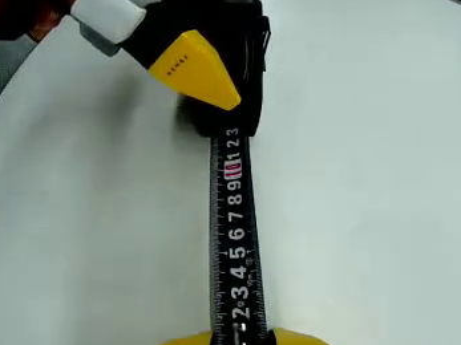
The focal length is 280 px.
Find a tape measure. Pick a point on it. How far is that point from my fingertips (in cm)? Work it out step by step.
Where the fingertips would meet: pixel (253, 328), depth ≈ 12.5 cm
Tape measure: pixel (238, 316), depth ≈ 11.3 cm
Forward = object depth - fingertip depth = 11.3 - 12.5 = -1.2 cm
Right of the fingertips ≈ -0.7 cm
Down from the fingertips ≈ -1.2 cm
Distance = √(forward² + right² + down²) = √((-1.2)² + (-0.7)² + (-1.2)²) = 1.8 cm
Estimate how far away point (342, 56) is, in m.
0.24
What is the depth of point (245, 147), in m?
0.16
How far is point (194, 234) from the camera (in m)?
0.15
